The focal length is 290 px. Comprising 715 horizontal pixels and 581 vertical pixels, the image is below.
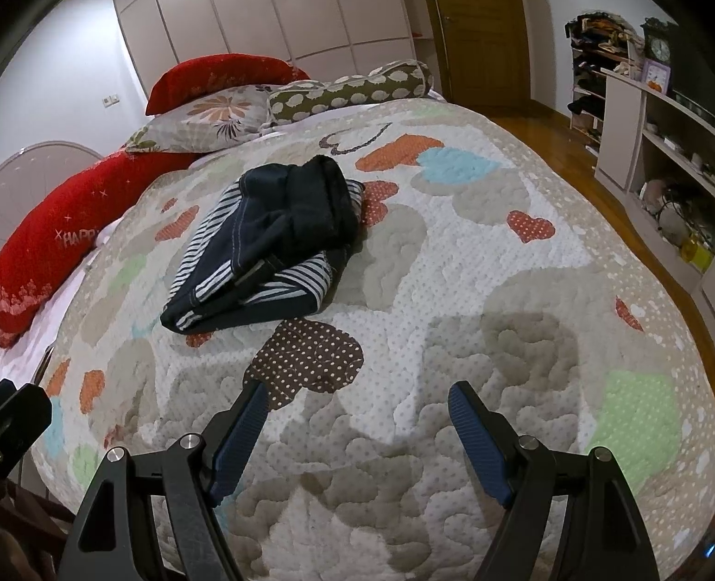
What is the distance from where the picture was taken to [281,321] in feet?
0.639

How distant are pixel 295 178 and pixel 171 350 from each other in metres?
0.179

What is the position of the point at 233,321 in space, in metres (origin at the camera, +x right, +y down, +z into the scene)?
(-0.094, 0.023, 0.201)

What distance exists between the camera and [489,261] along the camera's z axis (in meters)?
0.191

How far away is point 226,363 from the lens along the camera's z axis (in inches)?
7.09

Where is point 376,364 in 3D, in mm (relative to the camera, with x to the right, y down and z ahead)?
(11, 42, 156)

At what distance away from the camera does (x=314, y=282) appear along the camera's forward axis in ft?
0.618

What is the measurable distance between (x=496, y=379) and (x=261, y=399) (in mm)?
116

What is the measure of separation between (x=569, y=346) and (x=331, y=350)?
0.482ft

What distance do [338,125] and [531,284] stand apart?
1.659 ft

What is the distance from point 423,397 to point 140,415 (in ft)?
0.708

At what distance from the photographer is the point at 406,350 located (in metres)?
0.157

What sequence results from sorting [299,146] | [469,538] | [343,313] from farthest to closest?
[299,146] > [343,313] > [469,538]

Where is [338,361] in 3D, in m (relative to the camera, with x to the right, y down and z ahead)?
(-0.011, 0.041, 0.162)

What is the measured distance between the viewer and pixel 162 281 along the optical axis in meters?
0.278

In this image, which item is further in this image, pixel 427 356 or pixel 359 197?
pixel 359 197

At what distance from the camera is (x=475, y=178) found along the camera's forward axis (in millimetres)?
264

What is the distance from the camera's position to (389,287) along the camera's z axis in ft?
0.633

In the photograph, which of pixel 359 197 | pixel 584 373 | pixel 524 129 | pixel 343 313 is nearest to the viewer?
pixel 584 373

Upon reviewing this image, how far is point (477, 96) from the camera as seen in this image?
6.658 ft

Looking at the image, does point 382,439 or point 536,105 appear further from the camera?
point 536,105

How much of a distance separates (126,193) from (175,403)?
2.386ft

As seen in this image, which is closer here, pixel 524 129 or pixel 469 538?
pixel 469 538
